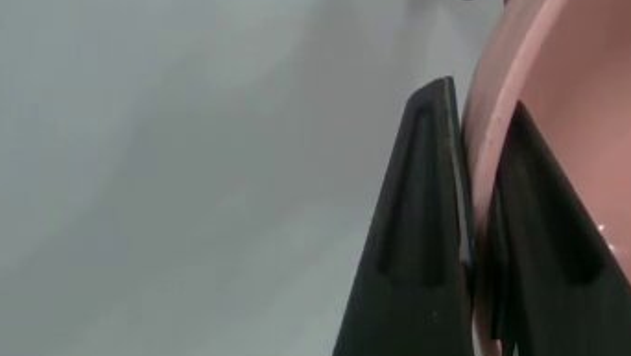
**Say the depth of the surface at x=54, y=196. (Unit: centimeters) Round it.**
15

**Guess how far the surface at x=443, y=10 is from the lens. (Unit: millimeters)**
218

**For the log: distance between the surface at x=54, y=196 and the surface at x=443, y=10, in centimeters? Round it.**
14

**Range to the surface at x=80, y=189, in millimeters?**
158

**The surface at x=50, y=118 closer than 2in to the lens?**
Nope.

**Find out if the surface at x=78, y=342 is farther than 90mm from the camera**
Yep.

